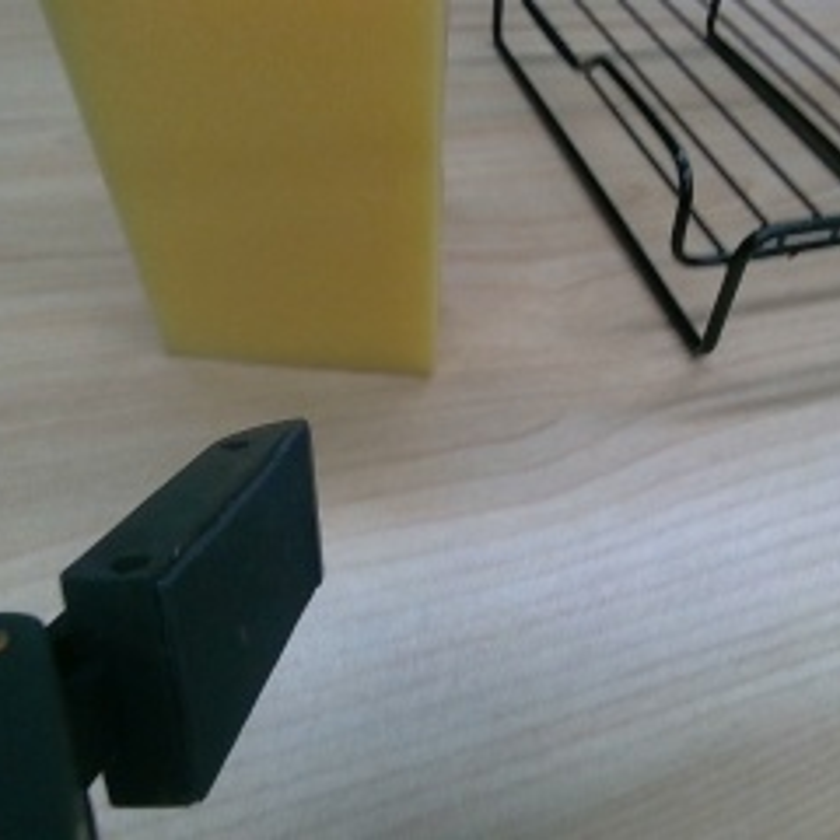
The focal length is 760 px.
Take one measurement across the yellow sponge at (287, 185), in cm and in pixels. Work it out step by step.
Actual span ≈ 6.8 cm
Edges: (110, 185), (439, 185)
Span in pixels = 439 − 110 = 329 px
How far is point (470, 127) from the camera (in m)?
0.282
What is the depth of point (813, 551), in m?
0.182
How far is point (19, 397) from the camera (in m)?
0.182
